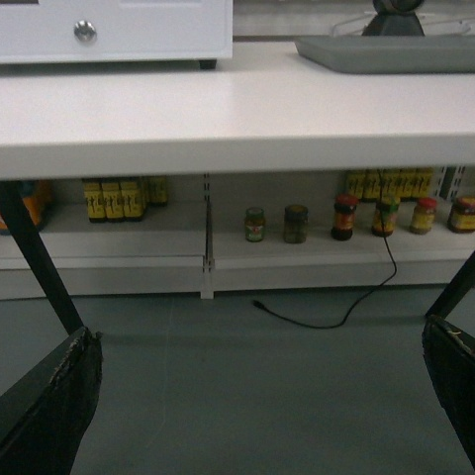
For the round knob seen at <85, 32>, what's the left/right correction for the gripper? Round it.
My estimate is 14cm to the left.
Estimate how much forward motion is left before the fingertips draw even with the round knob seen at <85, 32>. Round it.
The round knob seen at <85, 32>: 37cm.
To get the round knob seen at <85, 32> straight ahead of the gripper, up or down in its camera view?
Up, in its own frame.
